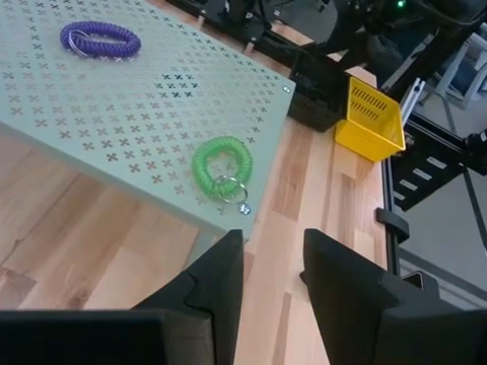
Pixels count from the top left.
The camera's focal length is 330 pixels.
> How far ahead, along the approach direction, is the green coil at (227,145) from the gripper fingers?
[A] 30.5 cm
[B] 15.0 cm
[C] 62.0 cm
[B]
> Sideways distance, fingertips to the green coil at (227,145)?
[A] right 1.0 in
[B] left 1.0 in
[B]
